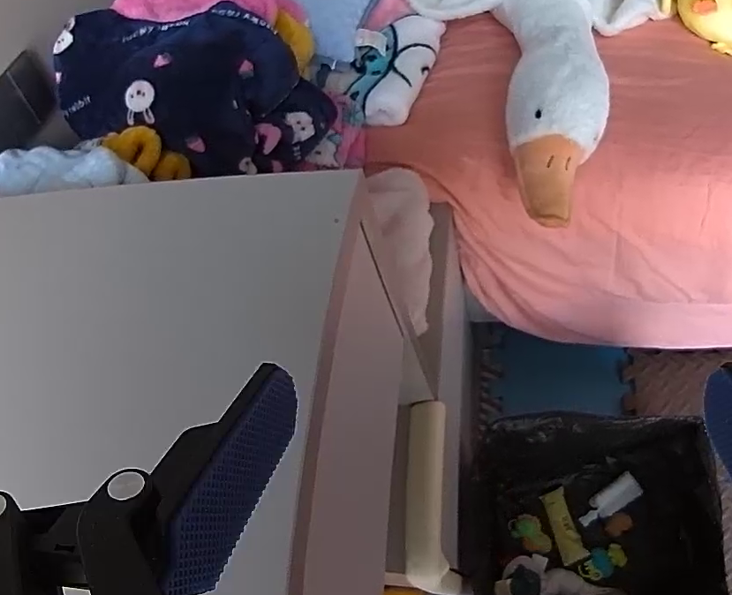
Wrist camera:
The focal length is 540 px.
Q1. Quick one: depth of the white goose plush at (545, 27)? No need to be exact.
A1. 68 centimetres.

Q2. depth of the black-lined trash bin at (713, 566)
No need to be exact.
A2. 57 centimetres.

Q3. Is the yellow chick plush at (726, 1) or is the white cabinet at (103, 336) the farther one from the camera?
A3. The yellow chick plush.

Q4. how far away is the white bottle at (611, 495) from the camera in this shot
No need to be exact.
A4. 80 centimetres.

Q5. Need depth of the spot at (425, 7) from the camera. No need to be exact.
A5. 79 centimetres.

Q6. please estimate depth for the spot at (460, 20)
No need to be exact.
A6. 88 centimetres.

